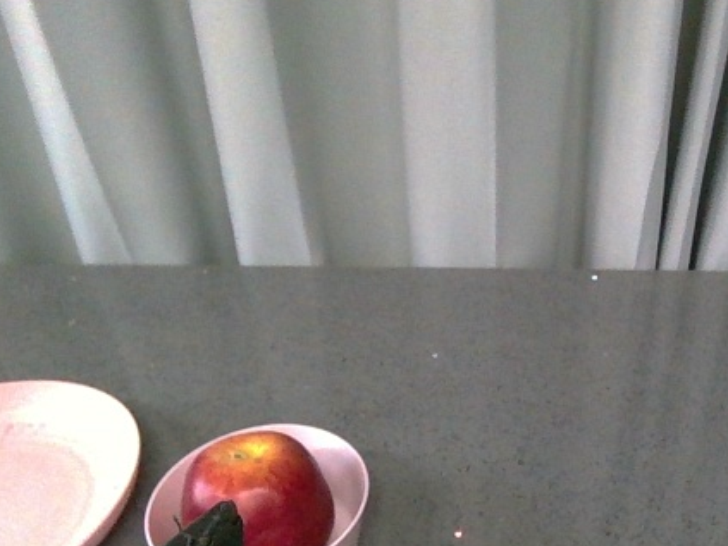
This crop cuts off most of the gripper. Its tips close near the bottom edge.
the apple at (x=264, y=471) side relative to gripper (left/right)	left
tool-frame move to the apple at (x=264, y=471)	left by 11.3 cm, down by 15.0 cm, forward by 19.9 cm
